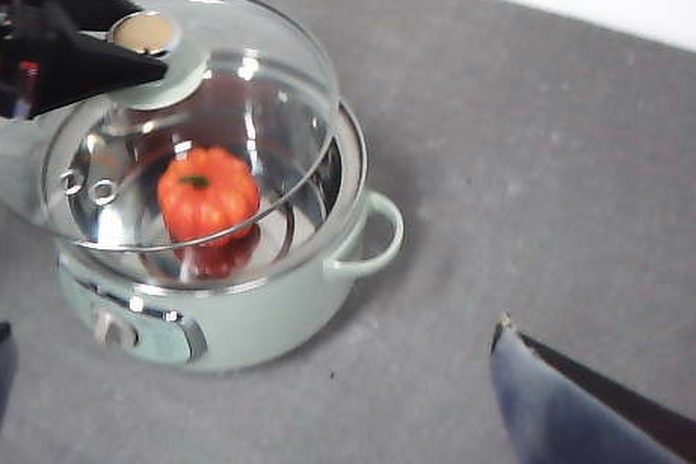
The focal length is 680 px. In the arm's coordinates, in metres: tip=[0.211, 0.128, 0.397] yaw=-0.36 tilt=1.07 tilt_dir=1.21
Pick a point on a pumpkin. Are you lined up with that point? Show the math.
Pumpkin: at (210, 192)
Spot straight below the gripper: below the image
Gap right in the image ≈ -0.033 m
Gap up in the image ≈ 0.274 m
Image right, in the arm's axes = (cos(yaw), sin(yaw)) = (cos(-0.36), sin(-0.36)) = (0.936, -0.352)
Image up, in the arm's axes = (-sin(yaw), cos(yaw)) = (0.352, 0.936)
Move = gap right × image right + gap up × image up = -0.033 × (0.936, -0.352) + 0.274 × (0.352, 0.936) = (0.066, 0.268) m
New position = tip + move = (0.211, 0.128) + (0.066, 0.268) = (0.277, 0.396) m
Distance to move = √(0.066² + 0.268²) = 0.276 m
Lined up (within 0.02 m)? 0.276 ≥ 0.02, so no
